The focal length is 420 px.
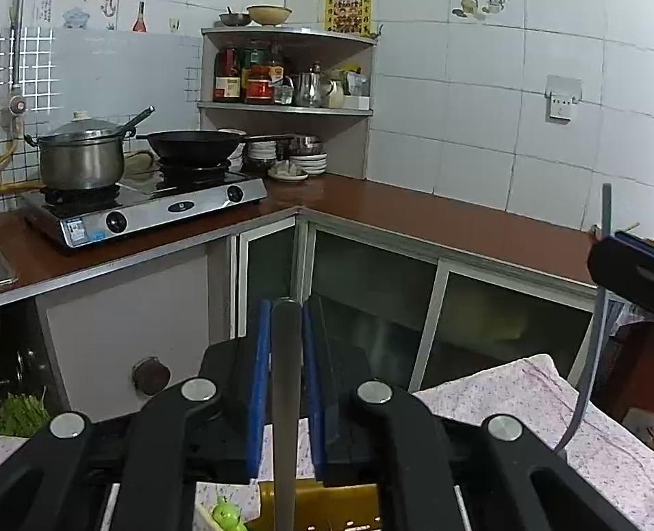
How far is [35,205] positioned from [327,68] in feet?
4.57

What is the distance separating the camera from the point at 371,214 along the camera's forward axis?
143.6 centimetres

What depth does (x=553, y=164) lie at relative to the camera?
1459 millimetres

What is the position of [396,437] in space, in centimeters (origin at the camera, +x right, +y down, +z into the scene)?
(1.3, 3.1, 7.0)

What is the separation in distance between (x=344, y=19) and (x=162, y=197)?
128.0 centimetres

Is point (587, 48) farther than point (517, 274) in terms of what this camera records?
Yes

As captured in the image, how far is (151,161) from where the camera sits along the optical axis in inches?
56.17

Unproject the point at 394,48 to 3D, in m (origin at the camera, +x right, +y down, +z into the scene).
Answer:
(0.313, -0.935, 1.658)

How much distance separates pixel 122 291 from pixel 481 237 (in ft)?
3.53

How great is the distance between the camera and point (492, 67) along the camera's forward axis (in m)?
1.47

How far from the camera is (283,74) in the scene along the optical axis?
1.71 meters

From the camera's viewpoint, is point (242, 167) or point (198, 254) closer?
point (198, 254)

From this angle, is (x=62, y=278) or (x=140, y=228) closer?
(x=62, y=278)

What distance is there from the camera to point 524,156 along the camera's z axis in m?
1.52

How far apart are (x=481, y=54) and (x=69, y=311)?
1.68 meters

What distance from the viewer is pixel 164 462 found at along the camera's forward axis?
0.06 m

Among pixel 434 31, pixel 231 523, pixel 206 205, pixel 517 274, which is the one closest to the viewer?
pixel 231 523

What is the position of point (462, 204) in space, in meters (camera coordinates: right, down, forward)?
(0.557, -0.235, 1.658)

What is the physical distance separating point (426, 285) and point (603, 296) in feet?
3.88

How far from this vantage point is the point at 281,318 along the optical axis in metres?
0.12

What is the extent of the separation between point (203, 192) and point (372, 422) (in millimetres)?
1186

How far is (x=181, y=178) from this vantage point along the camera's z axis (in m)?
1.26

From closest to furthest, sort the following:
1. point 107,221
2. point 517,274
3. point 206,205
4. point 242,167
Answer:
point 107,221
point 517,274
point 206,205
point 242,167
